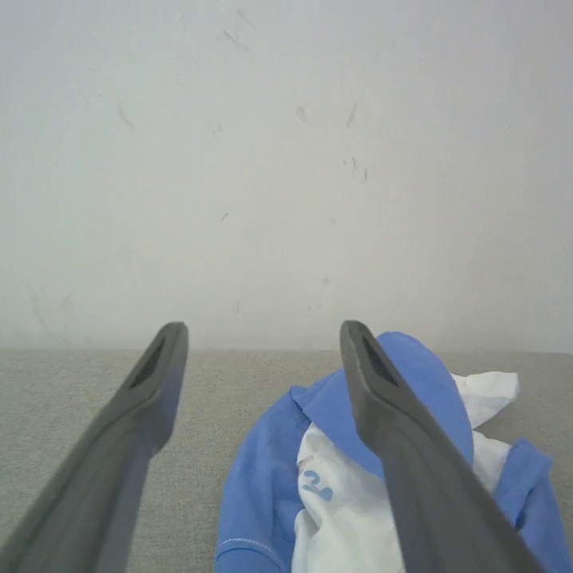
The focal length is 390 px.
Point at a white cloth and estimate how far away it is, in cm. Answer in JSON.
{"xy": [346, 534], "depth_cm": 19.2}
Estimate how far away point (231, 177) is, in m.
0.488
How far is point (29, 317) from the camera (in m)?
0.518
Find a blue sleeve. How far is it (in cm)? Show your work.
Position in the image: (261, 504)
Opposite edges: (226, 479), (297, 489)
Apparent size = √((297 − 226)² + (489 − 479)²) = 72 px
True size ≈ 4.3 cm
Distance = focal length × true size / apparent size = 390 × 4.3 / 72 = 23.3 cm
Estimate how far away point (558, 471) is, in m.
0.307
